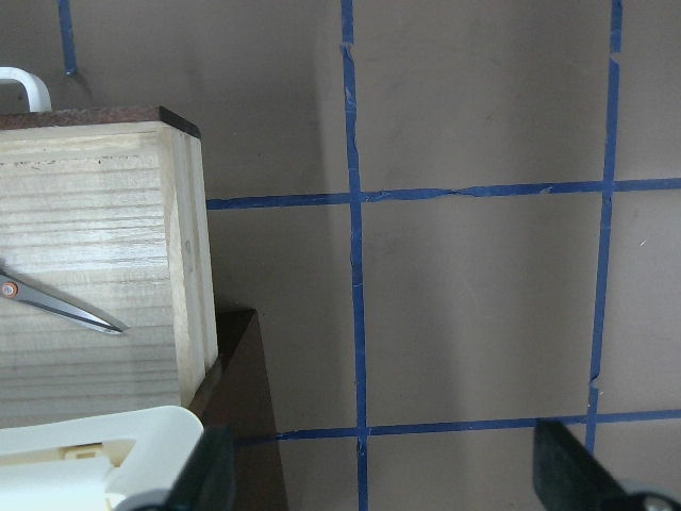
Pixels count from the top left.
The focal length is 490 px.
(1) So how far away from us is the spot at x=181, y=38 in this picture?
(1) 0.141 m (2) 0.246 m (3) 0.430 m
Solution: (3) 0.430 m
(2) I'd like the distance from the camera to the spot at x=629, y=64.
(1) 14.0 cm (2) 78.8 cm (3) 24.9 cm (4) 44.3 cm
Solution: (4) 44.3 cm
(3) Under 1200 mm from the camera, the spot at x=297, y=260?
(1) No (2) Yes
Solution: (2) Yes
